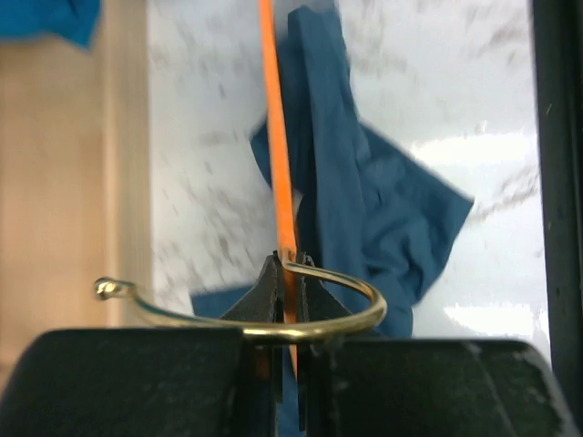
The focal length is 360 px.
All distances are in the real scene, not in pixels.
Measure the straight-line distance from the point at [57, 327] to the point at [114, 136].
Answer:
0.241 metres
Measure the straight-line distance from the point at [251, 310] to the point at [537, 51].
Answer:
0.357 metres
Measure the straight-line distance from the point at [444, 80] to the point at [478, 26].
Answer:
0.055 metres
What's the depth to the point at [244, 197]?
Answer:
0.369 metres
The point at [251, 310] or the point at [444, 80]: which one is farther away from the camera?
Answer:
The point at [444, 80]
